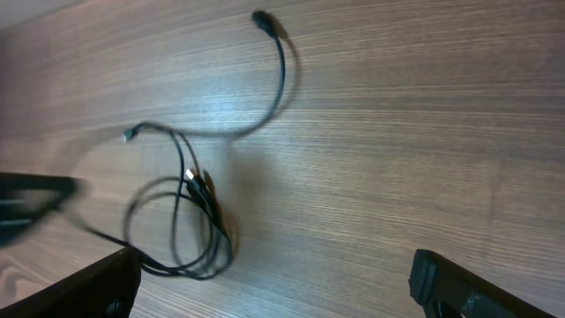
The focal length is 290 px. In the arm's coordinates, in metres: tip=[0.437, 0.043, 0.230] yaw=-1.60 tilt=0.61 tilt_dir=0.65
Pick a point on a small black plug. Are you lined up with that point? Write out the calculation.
Small black plug: pixel (261, 18)
Spot straight below the gripper: (369, 197)
Error right in the picture ≈ -0.137 m
Error up in the picture ≈ 0.231 m
Picture right, in the arm's axes = (cos(yaw), sin(yaw)) = (cos(-1.60), sin(-1.60)) = (-0.029, -1.000)
Picture up, in the arm's axes = (-sin(yaw), cos(yaw)) = (1.000, -0.029)
Move = error right · picture right + error up · picture up = -0.137 · (-0.029, -1.000) + 0.231 · (1.000, -0.029) = (0.235, 0.130) m
Goal = tip + move = (0.437, 0.043) + (0.235, 0.130) = (0.672, 0.173) m
Distance to move = √(0.235² + 0.130²) = 0.269 m
Lined up (within 0.02 m)? 0.269 ≥ 0.02, so no
